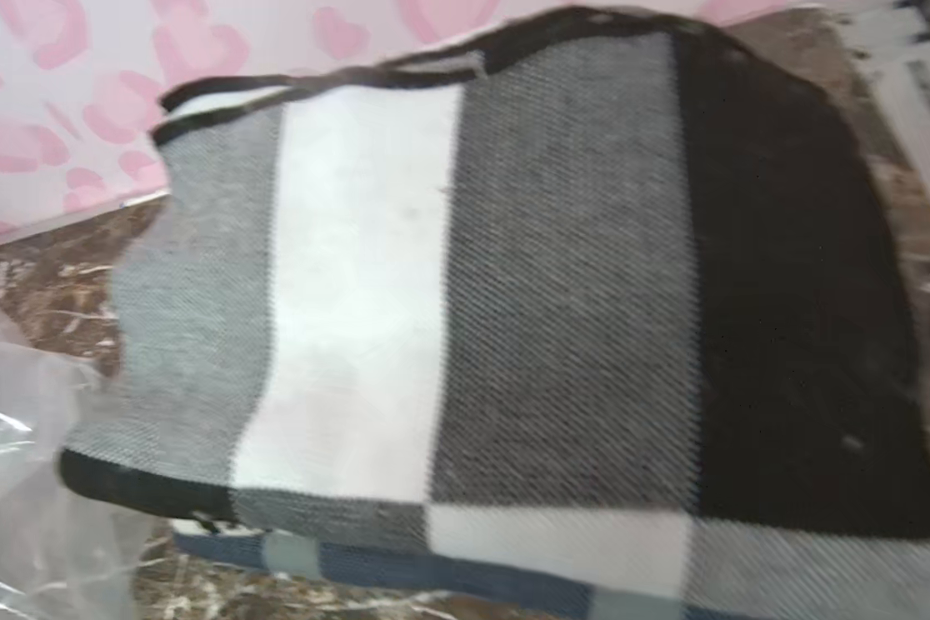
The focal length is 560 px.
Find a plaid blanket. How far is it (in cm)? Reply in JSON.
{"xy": [509, 299], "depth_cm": 19.4}
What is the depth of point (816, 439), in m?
0.165
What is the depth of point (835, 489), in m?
0.161
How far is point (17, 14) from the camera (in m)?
0.368
